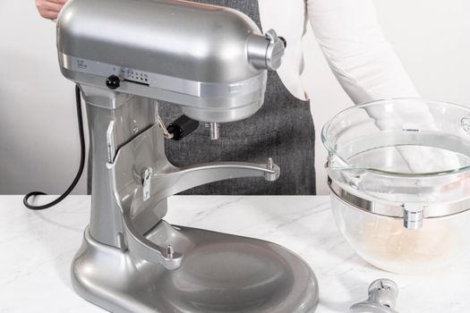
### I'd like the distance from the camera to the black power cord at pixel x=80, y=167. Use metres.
1.88

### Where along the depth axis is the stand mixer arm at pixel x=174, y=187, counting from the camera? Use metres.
1.72

